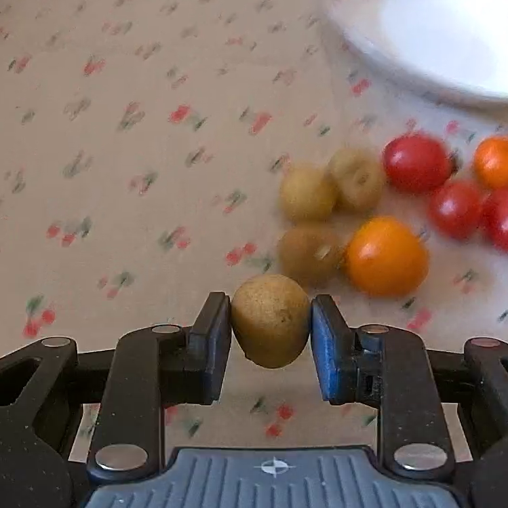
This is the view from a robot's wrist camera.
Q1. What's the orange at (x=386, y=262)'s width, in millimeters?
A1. 35 mm wide.

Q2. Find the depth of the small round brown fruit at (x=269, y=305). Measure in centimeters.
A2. Estimated at 14 cm.

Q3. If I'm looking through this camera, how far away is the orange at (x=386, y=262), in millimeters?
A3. Somewhere near 203 mm.

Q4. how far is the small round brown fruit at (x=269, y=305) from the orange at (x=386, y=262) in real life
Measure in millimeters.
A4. About 77 mm.

